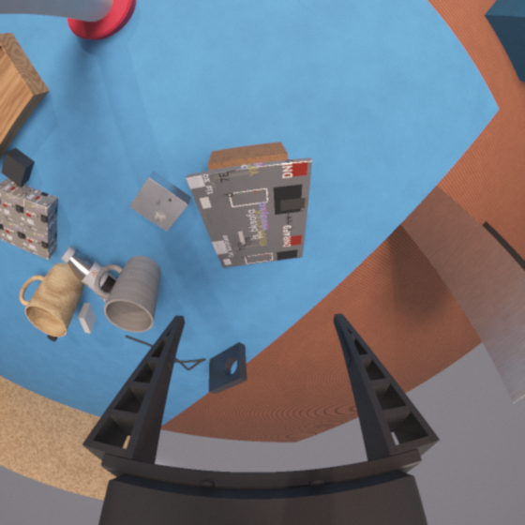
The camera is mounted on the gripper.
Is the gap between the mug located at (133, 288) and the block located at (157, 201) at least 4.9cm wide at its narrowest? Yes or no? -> yes
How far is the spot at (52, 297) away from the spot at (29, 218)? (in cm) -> 14.0cm
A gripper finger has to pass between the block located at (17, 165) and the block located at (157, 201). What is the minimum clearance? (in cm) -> 18.9cm
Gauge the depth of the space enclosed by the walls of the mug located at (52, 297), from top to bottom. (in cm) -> 10.9cm
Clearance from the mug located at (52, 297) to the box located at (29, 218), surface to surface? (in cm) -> 3.4cm
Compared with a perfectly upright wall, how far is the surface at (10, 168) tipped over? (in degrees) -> 90°
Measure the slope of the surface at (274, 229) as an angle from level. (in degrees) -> 20°
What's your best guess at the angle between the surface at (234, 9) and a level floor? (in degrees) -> 0°
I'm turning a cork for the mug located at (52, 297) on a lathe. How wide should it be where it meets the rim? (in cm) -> 8.7cm
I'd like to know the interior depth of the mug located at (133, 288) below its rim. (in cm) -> 10.4cm
